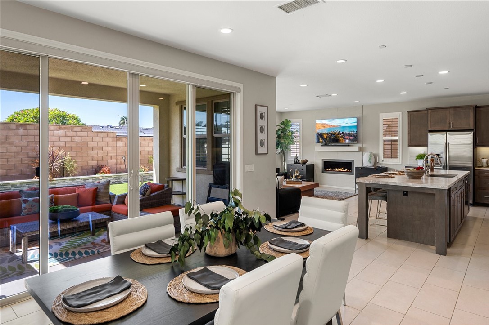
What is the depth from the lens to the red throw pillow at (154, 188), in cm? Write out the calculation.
Opposite edges: (146, 183), (165, 186)
Actual span across the line of sight ≈ 23.8 cm
Span in the image = sqrt((165 - 146)^2 + (186 - 183)^2) = 19 px
Focal length ≈ 310 px
Depth = focal length * actual span / span in the image = 310 * 23.8 / 19 = 388.3 cm
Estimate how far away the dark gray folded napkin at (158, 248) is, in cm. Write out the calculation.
Opposite edges: (146, 243), (169, 253)
Actual span across the line of sight ≈ 16.1 cm
Span in the image = sqrt((169 - 146)^2 + (253 - 243)^2) = 25 px
Depth = focal length * actual span / span in the image = 310 * 16.1 / 25 = 199.6 cm
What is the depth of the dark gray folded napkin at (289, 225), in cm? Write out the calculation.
Opposite edges: (273, 225), (305, 225)
Actual span across the line of sight ≈ 26.0 cm
Span in the image = 305 - 273 = 32 px
Depth = focal length * actual span / span in the image = 310 * 26.0 / 32 = 251.9 cm
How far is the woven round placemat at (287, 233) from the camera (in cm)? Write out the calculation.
Opposite edges: (263, 227), (313, 231)
Actual span across the line of sight ≈ 38.3 cm
Span in the image = sqrt((313 - 263)^2 + (231 - 227)^2) = 50 px
Depth = focal length * actual span / span in the image = 310 * 38.3 / 50 = 237.5 cm
